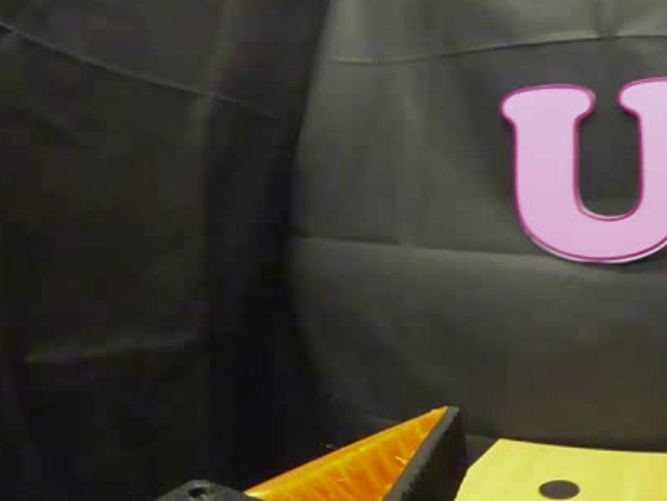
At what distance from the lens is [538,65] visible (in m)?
0.666

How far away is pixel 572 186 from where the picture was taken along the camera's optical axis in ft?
2.084

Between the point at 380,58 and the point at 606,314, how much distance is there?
2.017 feet

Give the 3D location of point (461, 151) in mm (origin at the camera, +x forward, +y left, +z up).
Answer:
(748, -192, 171)

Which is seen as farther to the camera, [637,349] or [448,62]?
[448,62]

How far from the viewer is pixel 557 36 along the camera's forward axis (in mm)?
645

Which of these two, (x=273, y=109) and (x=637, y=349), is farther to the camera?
(x=273, y=109)

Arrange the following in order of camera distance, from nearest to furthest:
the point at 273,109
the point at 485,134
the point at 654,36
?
the point at 654,36, the point at 485,134, the point at 273,109

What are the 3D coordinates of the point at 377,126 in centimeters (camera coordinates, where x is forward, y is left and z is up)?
(84.8, -6.9, 23.3)

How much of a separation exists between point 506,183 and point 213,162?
44.4 cm

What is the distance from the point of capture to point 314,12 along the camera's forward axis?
91.4cm

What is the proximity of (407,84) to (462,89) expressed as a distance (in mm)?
108

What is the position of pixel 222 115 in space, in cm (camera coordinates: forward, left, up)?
(76.7, 18.7, 21.6)

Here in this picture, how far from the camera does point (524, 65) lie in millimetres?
681

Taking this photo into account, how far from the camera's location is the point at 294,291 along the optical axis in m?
0.947

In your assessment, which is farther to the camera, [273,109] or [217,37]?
[273,109]

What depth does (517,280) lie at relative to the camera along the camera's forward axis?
69.2 centimetres

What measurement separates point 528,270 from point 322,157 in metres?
0.437

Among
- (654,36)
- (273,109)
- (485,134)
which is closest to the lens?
(654,36)

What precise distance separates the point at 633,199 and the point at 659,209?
0.039 m

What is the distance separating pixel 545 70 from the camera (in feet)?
2.161

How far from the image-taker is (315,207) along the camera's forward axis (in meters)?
0.920

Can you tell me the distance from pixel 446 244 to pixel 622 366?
1.072 feet
